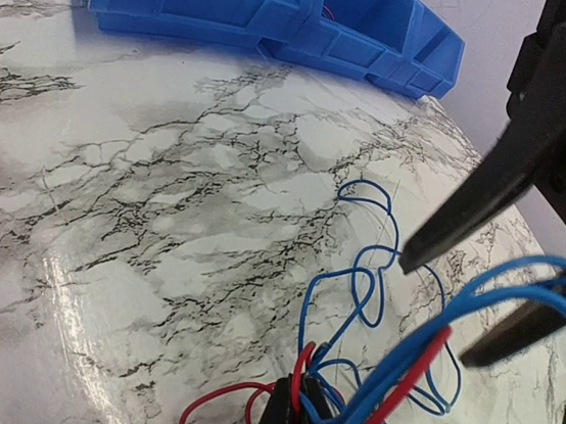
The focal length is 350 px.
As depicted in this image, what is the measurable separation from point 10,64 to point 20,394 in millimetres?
161

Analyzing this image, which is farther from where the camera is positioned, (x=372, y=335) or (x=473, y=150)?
(x=473, y=150)

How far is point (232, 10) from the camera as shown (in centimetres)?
20.2

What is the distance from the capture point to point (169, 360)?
10.9cm

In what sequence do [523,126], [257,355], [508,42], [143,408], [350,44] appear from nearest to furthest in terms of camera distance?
[523,126], [143,408], [257,355], [350,44], [508,42]

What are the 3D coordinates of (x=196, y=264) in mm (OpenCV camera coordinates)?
(-35, 21, 137)

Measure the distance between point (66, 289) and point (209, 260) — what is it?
60 millimetres

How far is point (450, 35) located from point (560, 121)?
0.454m

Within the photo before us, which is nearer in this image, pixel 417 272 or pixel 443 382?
pixel 443 382

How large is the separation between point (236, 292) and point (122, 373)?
58 mm

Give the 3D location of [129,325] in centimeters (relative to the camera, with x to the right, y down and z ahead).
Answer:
(-5.4, 3.9, 10.8)

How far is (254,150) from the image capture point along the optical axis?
197mm

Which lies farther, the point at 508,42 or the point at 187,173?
the point at 508,42

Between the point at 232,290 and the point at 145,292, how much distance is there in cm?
3.6

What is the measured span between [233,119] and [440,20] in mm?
402

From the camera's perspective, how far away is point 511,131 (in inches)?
2.59

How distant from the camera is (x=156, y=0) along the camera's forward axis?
16.8cm

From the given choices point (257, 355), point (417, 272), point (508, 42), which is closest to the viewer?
point (257, 355)

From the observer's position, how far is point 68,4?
18.4 cm

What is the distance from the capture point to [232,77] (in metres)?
0.230

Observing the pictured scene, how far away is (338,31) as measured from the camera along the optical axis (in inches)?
10.15

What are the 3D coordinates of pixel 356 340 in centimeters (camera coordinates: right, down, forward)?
(3.5, 6.2, 15.6)

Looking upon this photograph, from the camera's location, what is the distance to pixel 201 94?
0.662 ft
